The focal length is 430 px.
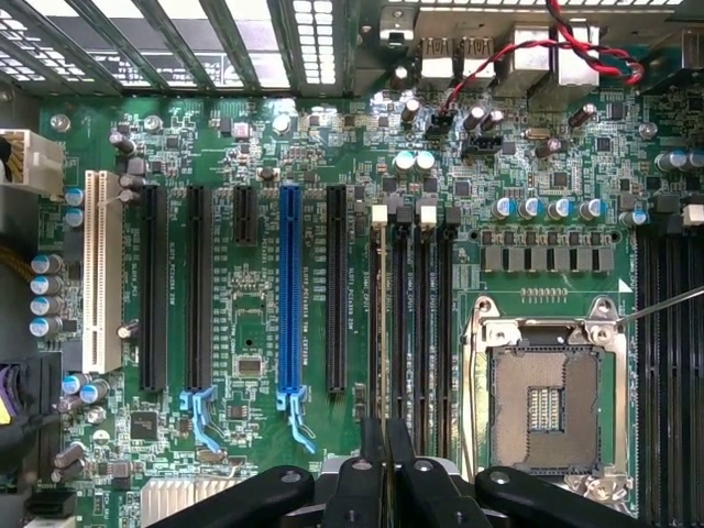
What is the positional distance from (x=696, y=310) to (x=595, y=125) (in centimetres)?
9.8

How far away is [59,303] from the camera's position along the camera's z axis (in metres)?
0.19

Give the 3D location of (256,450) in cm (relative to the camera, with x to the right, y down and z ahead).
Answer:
(-4.3, 8.3, 19.6)

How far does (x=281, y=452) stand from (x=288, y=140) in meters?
0.14

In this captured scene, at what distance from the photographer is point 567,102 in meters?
0.19

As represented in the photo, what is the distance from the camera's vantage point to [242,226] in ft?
0.64

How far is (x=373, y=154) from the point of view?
0.20m

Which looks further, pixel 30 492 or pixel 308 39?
pixel 30 492

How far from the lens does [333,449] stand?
7.76 inches

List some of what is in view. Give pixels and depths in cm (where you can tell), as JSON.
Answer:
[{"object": "ram", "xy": [383, 330]}, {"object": "empty processor socket", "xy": [547, 400], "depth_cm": 19.8}]

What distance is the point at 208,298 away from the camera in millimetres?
196

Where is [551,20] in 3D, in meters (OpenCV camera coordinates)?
(0.079, -0.098, 0.169)

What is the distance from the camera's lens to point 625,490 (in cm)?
19.7

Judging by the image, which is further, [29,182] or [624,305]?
[624,305]

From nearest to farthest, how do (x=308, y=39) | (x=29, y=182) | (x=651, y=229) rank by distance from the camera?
(x=308, y=39) → (x=29, y=182) → (x=651, y=229)

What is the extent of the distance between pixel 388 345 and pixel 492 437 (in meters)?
0.06

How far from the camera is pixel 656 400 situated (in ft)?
0.65

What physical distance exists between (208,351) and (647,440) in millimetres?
207
